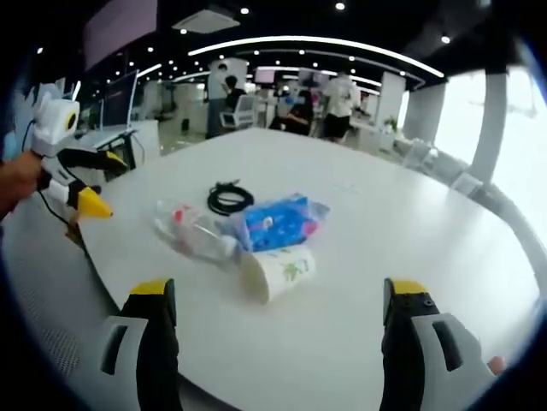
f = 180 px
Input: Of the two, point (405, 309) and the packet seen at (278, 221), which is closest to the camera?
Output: Point (405, 309).
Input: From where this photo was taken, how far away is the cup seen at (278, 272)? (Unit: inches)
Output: 7.6in.
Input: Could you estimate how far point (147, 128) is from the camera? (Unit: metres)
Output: 1.481m.
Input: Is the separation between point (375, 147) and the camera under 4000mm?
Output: Yes.
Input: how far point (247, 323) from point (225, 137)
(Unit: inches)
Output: 35.8in.
